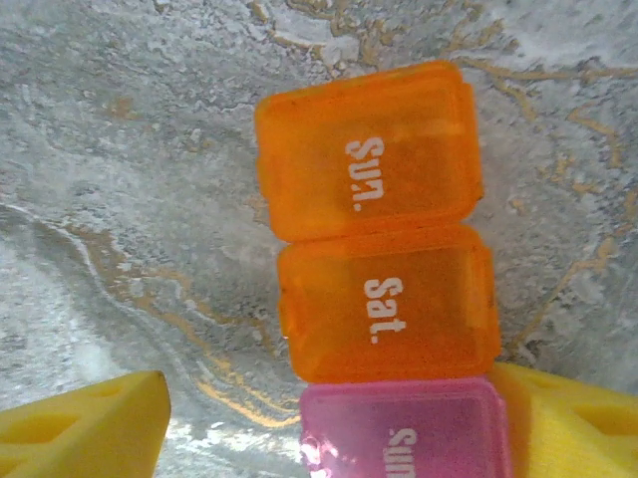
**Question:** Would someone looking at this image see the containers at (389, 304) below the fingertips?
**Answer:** no

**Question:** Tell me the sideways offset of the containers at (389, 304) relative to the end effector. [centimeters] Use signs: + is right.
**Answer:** 1.2

